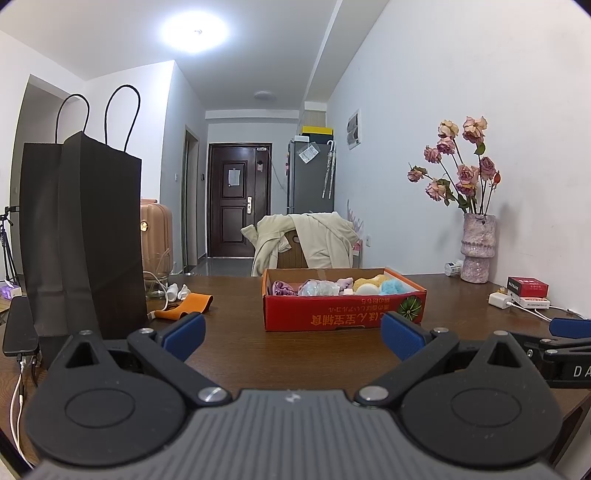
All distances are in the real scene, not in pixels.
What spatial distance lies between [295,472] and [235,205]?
15.924 ft

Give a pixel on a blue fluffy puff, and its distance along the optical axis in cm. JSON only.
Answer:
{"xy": [395, 286], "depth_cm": 53.3}

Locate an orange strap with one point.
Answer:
(184, 306)

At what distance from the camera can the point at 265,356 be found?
15.42 inches

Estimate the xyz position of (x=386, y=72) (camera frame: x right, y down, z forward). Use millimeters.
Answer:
(636, -1209, 1565)

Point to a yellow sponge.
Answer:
[367,282]

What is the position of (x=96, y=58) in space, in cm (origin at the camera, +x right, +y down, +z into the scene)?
(-216.3, -206.6, 188.4)

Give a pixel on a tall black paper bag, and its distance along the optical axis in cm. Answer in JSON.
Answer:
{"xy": [85, 236], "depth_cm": 25.4}

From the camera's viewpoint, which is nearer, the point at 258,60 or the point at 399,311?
the point at 399,311

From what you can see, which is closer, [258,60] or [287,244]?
[287,244]

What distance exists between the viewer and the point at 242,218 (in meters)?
4.753

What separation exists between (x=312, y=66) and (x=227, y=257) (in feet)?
11.029

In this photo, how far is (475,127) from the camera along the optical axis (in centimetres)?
56.5

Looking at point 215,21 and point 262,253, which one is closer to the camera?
point 262,253

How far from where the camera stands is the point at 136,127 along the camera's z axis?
2433mm

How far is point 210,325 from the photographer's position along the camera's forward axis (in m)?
0.489

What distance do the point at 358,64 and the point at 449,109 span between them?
153.9cm

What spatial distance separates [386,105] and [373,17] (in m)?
0.820

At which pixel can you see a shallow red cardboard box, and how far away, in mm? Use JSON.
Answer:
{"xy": [332, 314], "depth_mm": 482}

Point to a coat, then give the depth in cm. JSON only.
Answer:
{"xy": [306, 240], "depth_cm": 136.7}

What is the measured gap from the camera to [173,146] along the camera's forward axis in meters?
2.881

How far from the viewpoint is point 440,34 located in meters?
0.881

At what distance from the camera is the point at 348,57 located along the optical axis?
7.378ft
